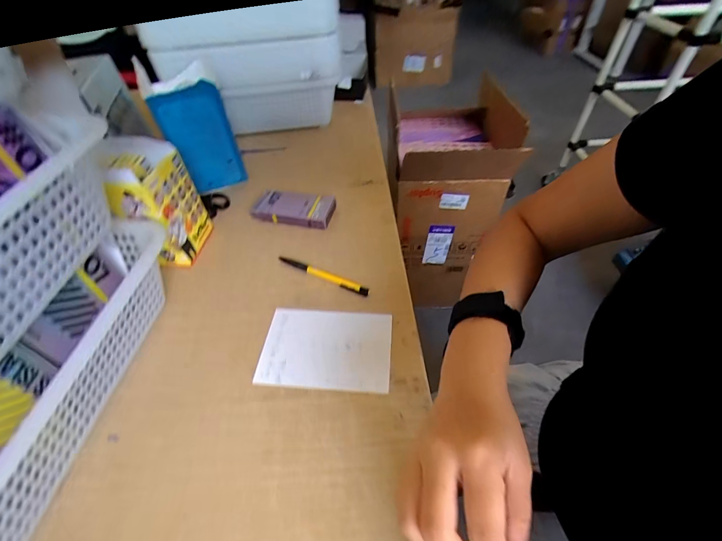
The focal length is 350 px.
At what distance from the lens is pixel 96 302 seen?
1.240ft

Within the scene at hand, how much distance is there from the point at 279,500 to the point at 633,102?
75.71 inches

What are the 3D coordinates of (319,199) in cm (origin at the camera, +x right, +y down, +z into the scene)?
(-6.4, -11.0, 54.0)

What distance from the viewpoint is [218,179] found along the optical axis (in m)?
0.626

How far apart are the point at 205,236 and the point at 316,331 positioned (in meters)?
0.248

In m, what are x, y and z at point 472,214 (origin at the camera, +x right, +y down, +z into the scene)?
(0.320, -0.161, 0.998)

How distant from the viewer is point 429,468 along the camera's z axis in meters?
0.202

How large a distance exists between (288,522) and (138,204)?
38.1 centimetres

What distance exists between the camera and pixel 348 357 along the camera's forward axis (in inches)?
15.21

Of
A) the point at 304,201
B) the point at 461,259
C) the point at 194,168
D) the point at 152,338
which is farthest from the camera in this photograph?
the point at 461,259

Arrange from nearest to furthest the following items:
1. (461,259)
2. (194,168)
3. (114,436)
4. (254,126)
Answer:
(114,436)
(194,168)
(254,126)
(461,259)

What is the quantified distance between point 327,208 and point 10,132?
0.341 metres

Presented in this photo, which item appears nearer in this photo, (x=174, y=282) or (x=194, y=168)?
(x=174, y=282)

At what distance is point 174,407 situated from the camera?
1.185ft

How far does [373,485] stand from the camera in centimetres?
30.5

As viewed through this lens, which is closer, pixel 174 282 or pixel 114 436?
pixel 114 436

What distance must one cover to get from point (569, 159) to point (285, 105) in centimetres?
160.3

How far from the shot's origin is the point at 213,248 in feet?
1.698

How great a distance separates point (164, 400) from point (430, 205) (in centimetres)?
78.6

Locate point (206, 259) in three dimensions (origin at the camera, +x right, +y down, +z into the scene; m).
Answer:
(-0.224, -0.015, 0.501)

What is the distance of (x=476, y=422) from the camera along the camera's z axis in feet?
0.700

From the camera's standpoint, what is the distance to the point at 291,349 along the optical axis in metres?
0.400
